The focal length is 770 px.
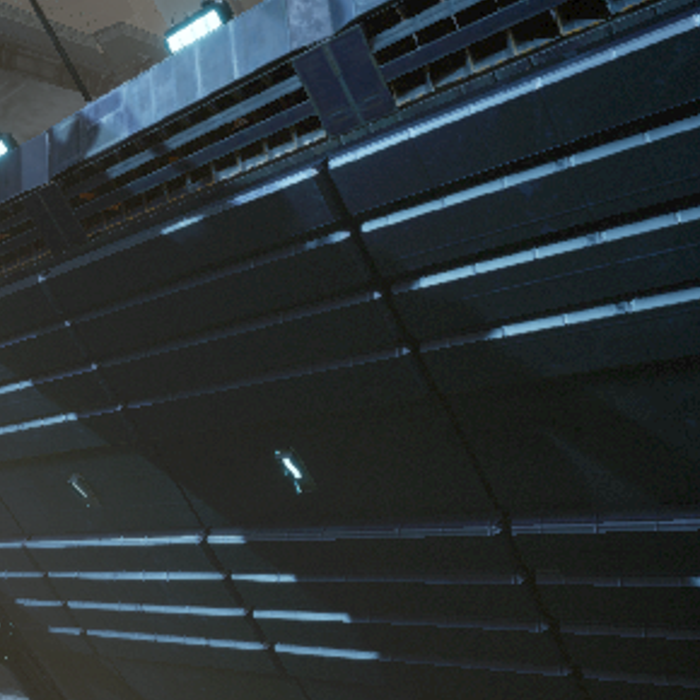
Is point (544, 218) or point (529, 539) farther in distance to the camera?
point (529, 539)

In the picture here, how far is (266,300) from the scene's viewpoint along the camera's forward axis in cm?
1134

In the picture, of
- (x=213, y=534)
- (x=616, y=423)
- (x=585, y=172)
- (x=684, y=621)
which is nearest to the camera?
(x=585, y=172)

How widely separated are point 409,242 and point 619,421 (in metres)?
3.48

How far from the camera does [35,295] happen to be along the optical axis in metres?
13.2

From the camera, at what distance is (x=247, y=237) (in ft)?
35.5

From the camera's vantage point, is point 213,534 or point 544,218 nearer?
point 544,218

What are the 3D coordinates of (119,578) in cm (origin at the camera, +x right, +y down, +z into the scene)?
(-523, 503, 1728)

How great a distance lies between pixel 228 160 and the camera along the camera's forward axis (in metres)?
11.0

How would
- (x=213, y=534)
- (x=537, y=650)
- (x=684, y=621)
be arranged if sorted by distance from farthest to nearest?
(x=213, y=534) → (x=537, y=650) → (x=684, y=621)

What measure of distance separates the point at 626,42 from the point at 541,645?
9.17 metres

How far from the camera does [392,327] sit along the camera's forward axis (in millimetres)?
10852

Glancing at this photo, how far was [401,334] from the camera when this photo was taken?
10935mm

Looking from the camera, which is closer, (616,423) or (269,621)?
(616,423)

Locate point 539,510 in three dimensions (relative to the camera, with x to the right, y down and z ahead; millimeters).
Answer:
(2614, 2234, 12213)

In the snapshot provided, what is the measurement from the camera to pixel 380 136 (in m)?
9.66

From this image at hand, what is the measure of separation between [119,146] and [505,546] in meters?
8.40

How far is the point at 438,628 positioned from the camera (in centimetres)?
1395

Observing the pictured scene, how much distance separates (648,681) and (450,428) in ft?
15.5

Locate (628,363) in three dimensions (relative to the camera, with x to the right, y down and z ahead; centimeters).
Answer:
(318, 8, 991)

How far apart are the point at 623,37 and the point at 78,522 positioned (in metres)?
14.5

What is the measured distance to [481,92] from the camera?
9.05 m

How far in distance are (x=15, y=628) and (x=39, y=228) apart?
13130 mm
